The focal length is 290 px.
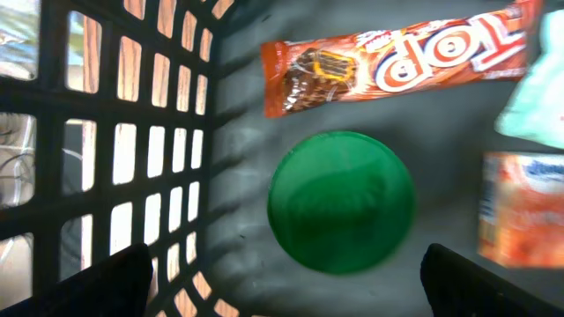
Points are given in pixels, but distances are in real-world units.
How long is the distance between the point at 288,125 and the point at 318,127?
2.2cm

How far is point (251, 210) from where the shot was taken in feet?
0.709

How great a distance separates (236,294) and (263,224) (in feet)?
0.196

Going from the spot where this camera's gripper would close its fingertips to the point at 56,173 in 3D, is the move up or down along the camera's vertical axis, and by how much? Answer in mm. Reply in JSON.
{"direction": "up", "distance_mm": 29}

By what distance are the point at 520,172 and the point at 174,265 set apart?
0.732 ft

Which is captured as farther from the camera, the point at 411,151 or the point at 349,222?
the point at 411,151

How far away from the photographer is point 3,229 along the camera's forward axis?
0.078m

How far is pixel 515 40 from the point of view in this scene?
0.598 ft

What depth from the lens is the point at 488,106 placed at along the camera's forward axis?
7.88 inches

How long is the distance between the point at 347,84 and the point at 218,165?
10.9 centimetres

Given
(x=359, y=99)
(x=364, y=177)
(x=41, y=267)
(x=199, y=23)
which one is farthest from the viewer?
(x=359, y=99)

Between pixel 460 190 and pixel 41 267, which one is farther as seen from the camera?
pixel 460 190

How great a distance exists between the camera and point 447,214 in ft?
0.681

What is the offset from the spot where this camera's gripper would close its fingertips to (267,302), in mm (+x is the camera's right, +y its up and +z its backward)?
(-12, -77, -124)

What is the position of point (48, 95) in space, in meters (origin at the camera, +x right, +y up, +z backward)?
(-0.072, 0.019, -0.086)

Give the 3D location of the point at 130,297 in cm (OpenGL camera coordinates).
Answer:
(-4.7, -4.2, -8.6)

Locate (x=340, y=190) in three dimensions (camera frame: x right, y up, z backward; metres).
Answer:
(0.024, -0.013, -0.122)

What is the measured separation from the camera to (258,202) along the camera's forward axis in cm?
21.6

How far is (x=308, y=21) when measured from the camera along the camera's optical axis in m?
0.200

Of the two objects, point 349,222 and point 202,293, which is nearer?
point 349,222

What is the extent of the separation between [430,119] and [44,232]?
0.727ft

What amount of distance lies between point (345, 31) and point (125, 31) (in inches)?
5.53

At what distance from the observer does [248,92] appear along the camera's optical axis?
0.680ft

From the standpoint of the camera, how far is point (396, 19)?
0.193 metres

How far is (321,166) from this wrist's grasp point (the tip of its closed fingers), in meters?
0.044

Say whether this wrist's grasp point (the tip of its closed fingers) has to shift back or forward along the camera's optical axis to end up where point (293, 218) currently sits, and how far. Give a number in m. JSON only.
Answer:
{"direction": "forward", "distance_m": 0.030}

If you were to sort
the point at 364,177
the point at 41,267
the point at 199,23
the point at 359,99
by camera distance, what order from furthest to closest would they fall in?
the point at 359,99 > the point at 199,23 > the point at 364,177 > the point at 41,267
